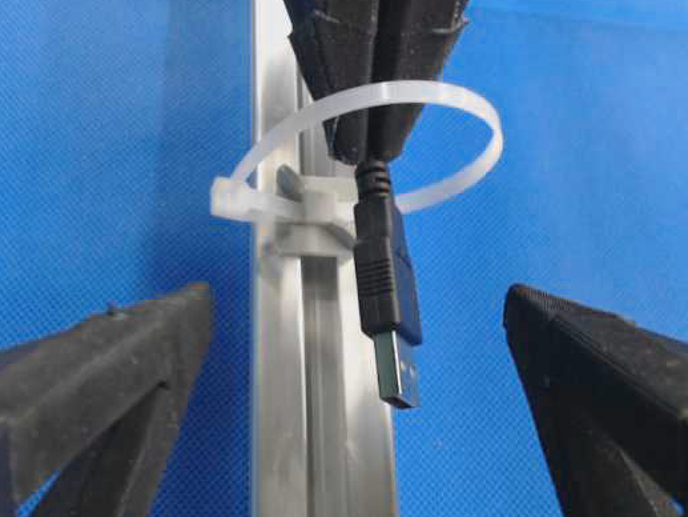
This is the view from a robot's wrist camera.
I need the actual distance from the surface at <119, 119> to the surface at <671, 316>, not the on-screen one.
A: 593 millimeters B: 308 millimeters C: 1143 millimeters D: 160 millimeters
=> D
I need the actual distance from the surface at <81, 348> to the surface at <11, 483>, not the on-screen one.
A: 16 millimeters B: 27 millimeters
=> B
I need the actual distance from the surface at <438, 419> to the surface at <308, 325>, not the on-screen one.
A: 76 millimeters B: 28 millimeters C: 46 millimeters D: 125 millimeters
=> C
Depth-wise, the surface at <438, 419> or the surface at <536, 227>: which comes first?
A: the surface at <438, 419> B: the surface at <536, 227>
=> A
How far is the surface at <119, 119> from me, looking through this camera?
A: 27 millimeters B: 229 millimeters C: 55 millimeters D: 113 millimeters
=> B
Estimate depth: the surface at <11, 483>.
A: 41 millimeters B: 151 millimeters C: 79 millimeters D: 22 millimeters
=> C
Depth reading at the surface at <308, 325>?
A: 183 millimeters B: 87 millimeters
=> A
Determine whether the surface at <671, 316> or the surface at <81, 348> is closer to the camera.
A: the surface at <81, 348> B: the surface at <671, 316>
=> A
